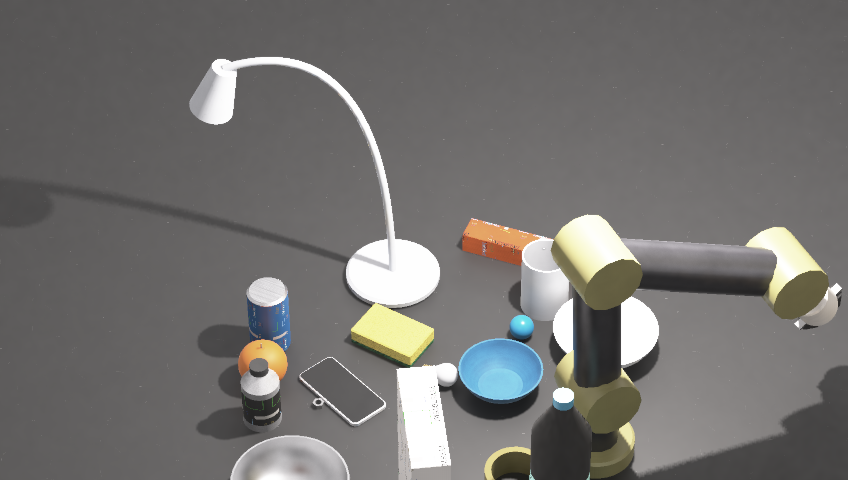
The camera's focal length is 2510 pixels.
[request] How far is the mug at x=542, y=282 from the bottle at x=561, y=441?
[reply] 0.52 meters
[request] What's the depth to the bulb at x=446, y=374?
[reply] 3.98 meters
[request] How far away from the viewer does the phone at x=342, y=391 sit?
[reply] 3.99 meters
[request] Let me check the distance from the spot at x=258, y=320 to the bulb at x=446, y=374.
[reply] 0.31 meters
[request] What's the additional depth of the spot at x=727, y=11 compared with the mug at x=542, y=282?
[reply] 0.65 meters
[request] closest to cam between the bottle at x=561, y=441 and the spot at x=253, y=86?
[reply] the bottle at x=561, y=441
